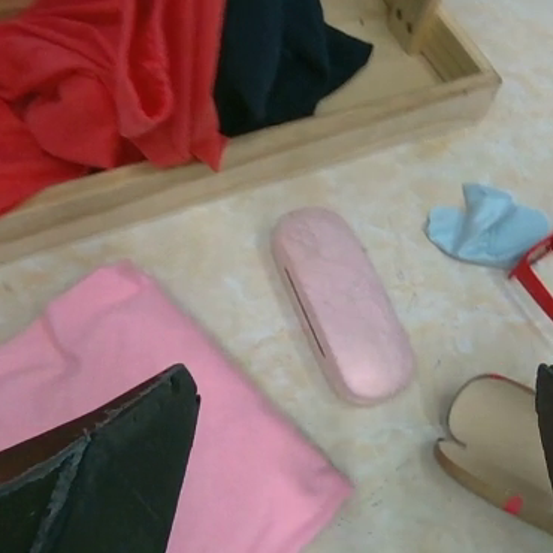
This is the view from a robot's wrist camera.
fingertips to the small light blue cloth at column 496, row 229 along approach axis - 30.1 cm
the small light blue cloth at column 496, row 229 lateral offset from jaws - Right 11.3 cm
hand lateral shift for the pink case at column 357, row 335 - Left 0.6 cm
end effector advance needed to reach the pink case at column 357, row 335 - 16.5 cm
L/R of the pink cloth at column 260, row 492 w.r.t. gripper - Left
